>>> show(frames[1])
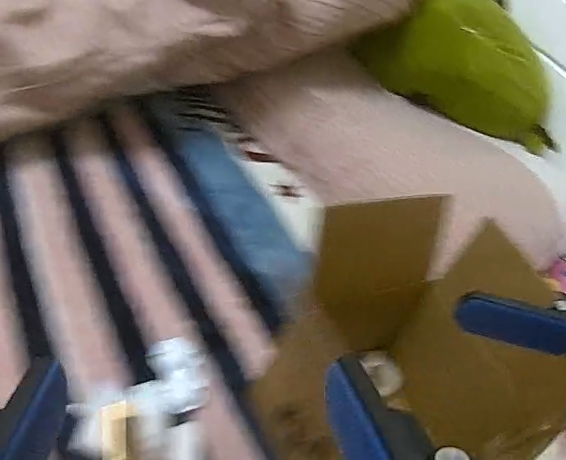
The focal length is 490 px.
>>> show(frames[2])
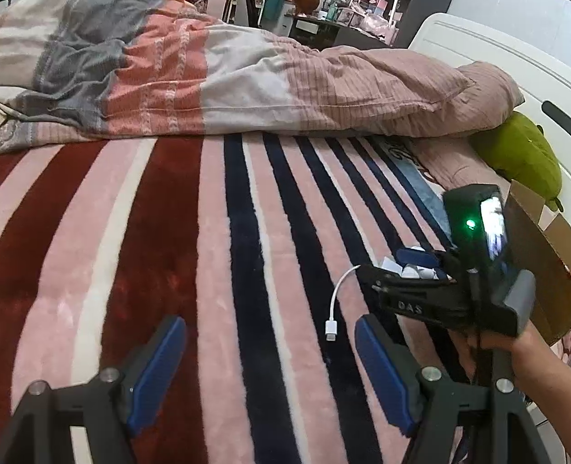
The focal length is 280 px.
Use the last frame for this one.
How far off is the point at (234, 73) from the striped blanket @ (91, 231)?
33.1 cm
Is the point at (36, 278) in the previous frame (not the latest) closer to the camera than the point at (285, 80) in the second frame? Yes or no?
yes
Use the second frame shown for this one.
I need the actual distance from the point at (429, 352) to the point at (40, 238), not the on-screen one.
41.1 cm
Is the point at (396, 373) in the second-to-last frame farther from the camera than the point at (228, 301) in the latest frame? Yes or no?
yes
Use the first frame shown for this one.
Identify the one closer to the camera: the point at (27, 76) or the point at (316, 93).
the point at (27, 76)
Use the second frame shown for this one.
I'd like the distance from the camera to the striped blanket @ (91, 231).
22.2 cm
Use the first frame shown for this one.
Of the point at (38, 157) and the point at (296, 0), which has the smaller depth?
the point at (38, 157)
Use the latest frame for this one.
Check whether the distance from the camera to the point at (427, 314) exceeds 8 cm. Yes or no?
yes
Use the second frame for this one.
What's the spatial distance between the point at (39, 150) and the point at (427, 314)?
50.9 cm
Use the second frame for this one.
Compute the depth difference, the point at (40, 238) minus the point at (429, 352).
-5.1 cm
